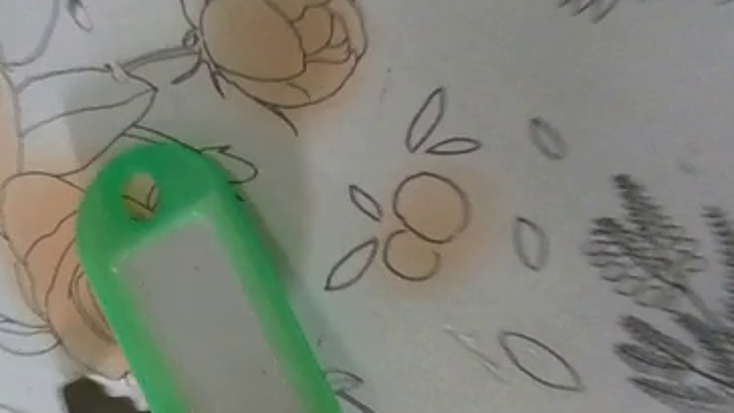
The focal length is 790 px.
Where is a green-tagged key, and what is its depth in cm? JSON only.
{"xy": [186, 285], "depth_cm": 9.2}
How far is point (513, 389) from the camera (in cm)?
9.6
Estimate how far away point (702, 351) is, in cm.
8.9
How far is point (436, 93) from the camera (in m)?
0.09
